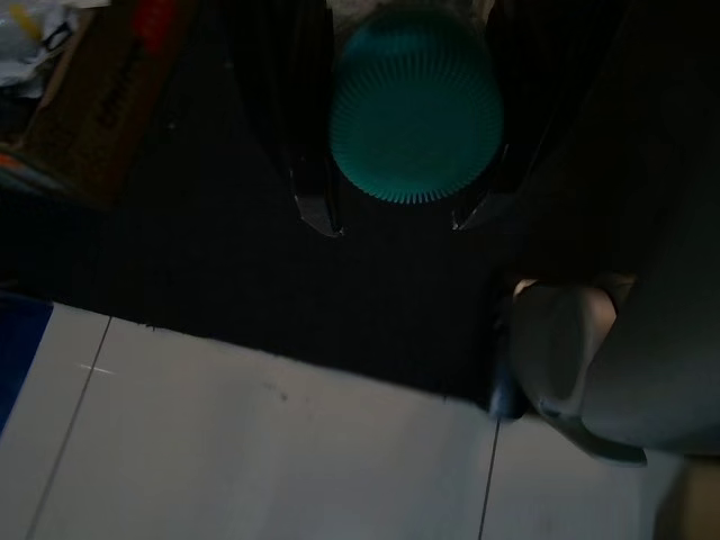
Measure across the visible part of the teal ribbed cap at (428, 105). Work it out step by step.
Physical size ≈ 2.8 cm
Edge pixels: (331, 105), (502, 105)
Size in the image = 502 − 331 = 171 px
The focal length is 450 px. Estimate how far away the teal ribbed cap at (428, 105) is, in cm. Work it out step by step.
Distance from the camera = focal length × physical size / size in the image = 450 × 2.8 / 171 = 7.4 cm
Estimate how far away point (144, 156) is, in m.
0.63
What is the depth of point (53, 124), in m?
0.47
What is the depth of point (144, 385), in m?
0.59
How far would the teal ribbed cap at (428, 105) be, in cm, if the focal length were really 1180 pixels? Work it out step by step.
Distance from the camera = focal length × physical size / size in the image = 1180 × 2.8 / 171 = 19.3 cm
